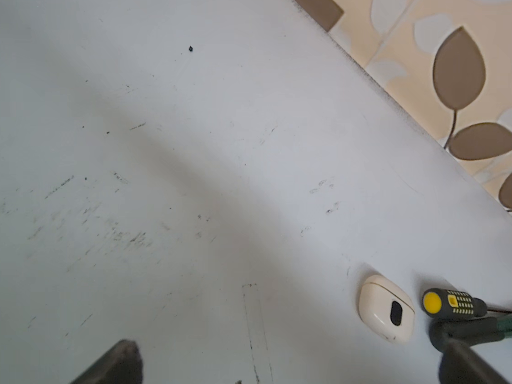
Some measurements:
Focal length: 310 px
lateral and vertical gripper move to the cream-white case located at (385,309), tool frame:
right 80 millimeters, down 112 millimeters
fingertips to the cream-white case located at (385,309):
183 millimeters
